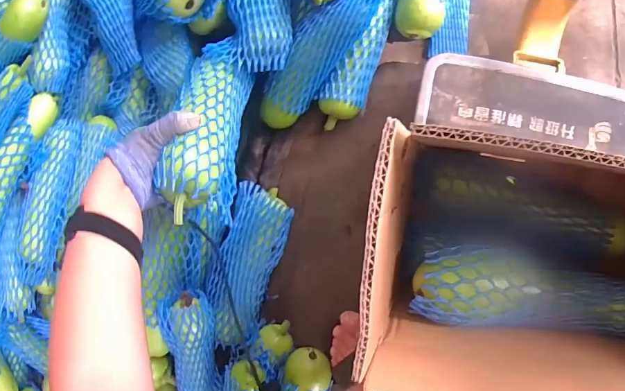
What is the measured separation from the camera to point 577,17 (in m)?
0.513

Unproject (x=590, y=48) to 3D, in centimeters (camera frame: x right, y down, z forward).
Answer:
(38.8, -23.8, 50.8)

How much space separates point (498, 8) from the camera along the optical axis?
0.542 m

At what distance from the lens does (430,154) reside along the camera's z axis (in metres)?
0.416

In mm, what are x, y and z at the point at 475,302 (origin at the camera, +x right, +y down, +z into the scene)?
(133, 89, 325)

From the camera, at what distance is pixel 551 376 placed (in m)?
0.255

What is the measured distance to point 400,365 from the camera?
280 mm

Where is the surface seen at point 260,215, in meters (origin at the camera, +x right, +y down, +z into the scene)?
(-0.070, 0.025, 0.566)

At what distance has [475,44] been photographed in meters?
0.557

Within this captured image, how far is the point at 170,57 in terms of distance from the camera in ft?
1.822

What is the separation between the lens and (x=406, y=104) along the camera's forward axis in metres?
0.600

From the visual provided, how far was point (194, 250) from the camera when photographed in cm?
56.2

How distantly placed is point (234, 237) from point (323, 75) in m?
0.239
